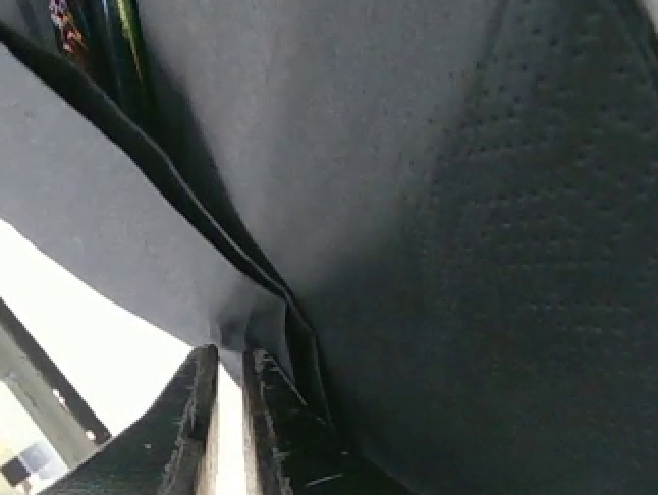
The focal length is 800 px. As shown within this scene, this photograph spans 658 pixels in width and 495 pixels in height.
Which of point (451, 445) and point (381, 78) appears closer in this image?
point (381, 78)

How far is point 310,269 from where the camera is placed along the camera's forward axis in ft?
0.392

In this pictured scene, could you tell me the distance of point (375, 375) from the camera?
0.399 ft

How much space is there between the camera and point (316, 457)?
0.091 m

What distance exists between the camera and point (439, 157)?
8.5 cm

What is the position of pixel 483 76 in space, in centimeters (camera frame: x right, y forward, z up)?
(1.4, 7.5, 1.6)

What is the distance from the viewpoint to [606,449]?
0.297ft

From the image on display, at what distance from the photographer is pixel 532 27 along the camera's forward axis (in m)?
0.069

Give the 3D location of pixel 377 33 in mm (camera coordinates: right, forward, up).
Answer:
(5, 82, 22)

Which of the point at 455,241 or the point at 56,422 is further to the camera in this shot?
the point at 56,422

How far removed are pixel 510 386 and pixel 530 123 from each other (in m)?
0.036

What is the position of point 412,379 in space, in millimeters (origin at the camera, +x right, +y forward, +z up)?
(11, 113, -19)

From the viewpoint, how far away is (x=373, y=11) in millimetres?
81

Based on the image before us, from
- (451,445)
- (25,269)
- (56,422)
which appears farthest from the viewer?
(56,422)

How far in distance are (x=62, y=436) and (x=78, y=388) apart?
4.58 inches

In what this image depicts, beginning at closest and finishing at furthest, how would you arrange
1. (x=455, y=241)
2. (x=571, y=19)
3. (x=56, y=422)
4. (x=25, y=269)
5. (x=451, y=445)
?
1. (x=571, y=19)
2. (x=455, y=241)
3. (x=451, y=445)
4. (x=25, y=269)
5. (x=56, y=422)

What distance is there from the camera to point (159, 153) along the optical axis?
132 millimetres

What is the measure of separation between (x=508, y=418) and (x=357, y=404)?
1.36 inches

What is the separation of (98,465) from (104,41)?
7.4cm

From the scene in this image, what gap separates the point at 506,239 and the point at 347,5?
0.029m

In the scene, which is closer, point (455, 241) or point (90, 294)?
point (455, 241)

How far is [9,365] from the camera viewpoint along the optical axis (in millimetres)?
455
